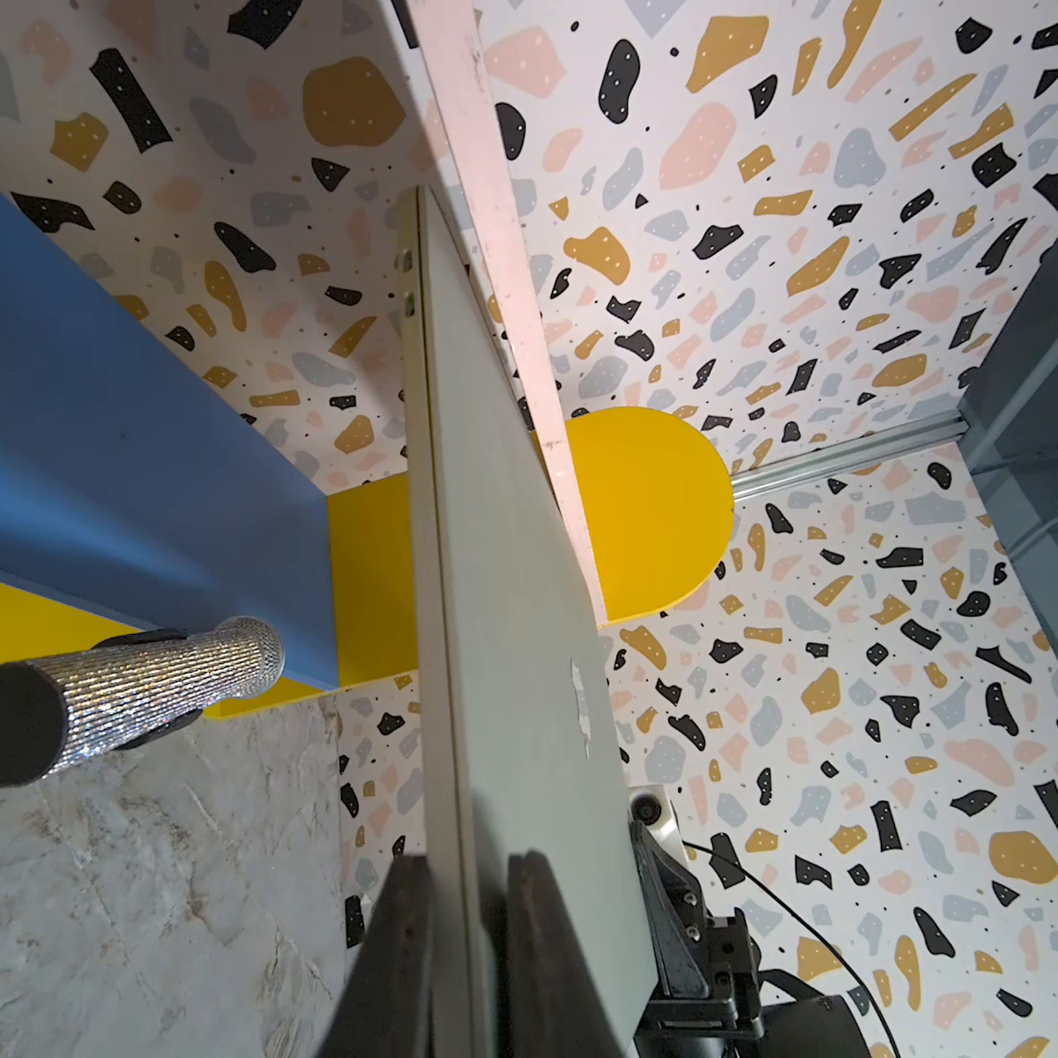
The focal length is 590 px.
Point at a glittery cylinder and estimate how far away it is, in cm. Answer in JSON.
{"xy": [48, 711], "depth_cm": 19.3}
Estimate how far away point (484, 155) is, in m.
0.14
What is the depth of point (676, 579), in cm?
50.9
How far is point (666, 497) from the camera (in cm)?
53.5
